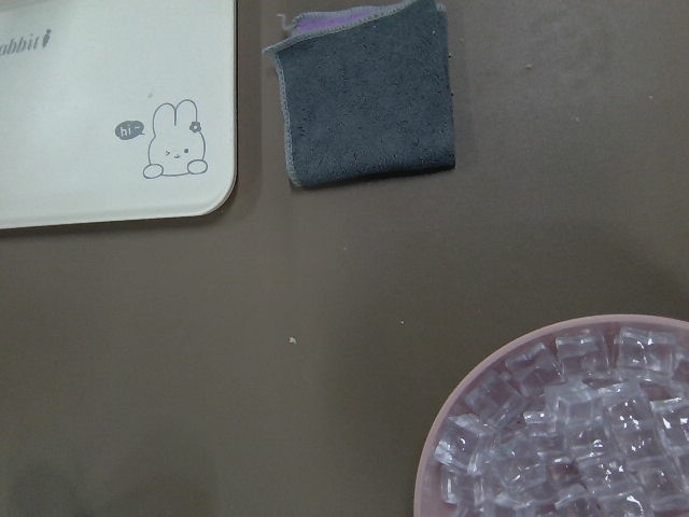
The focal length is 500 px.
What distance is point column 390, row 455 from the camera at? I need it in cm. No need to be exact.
35cm.
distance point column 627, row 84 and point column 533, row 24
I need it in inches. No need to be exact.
3in or so.
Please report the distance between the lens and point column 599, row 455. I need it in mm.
I'd estimate 276mm.
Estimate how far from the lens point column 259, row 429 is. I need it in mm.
Point column 259, row 429 sits about 378mm away.
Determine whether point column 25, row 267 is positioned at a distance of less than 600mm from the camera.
Yes
